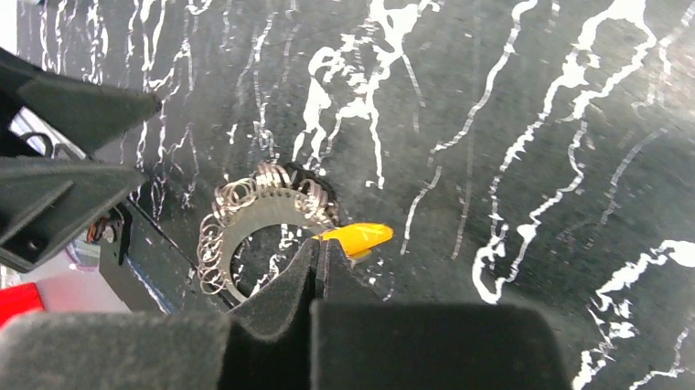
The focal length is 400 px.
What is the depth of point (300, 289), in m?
0.092
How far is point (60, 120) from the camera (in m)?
0.283
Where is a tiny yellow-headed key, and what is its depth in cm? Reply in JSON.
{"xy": [358, 237], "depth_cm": 16.7}
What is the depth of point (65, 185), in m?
0.211
